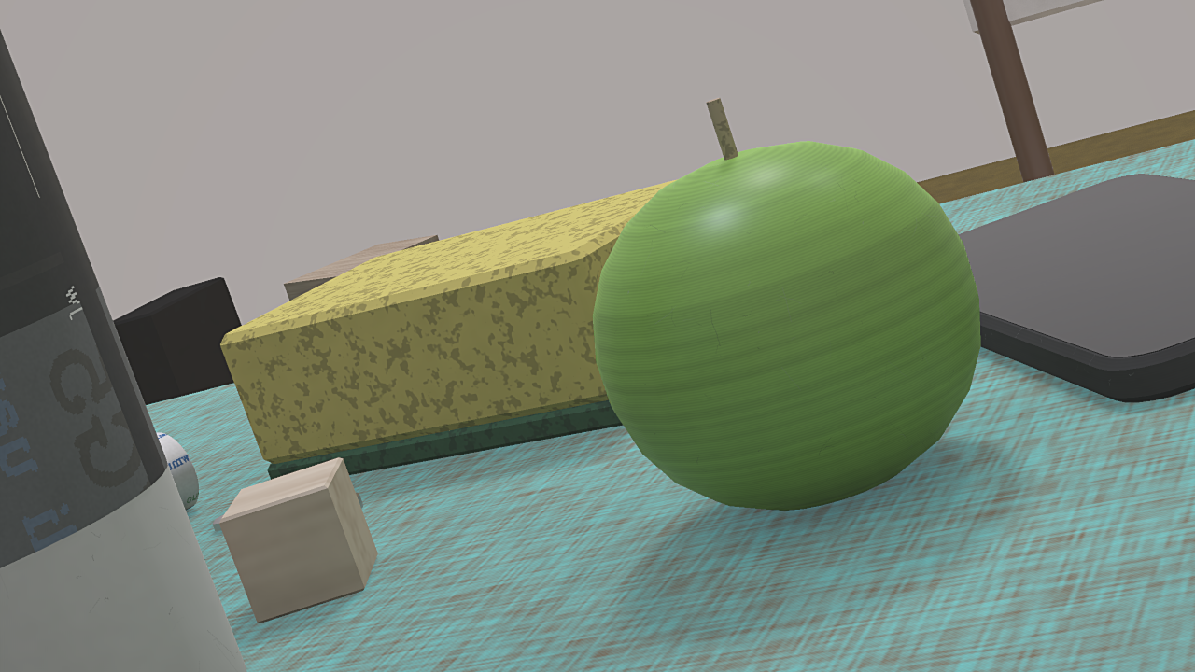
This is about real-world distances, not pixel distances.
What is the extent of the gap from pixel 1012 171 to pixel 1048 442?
4552mm

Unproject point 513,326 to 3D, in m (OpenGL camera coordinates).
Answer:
(-0.019, 0.002, -0.452)

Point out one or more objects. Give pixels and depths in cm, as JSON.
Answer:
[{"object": "block", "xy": [300, 540], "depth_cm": 38.5}]

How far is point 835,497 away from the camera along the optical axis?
1.096 feet

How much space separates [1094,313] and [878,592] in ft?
0.338

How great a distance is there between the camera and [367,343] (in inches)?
18.66

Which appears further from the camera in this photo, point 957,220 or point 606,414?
point 957,220

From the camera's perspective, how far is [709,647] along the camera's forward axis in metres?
0.297

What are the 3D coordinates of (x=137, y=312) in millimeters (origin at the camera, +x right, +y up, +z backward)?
(-702, 36, -3095)

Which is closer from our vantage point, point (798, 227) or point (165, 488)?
point (798, 227)

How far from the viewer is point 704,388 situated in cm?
31.9

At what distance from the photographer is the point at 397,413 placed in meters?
0.476

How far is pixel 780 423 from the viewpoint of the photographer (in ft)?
1.043

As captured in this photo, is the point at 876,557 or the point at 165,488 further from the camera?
the point at 165,488

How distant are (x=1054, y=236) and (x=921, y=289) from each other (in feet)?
0.460

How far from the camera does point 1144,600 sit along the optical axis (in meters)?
0.262

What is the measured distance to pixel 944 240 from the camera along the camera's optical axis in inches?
12.97

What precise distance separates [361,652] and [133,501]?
0.156ft
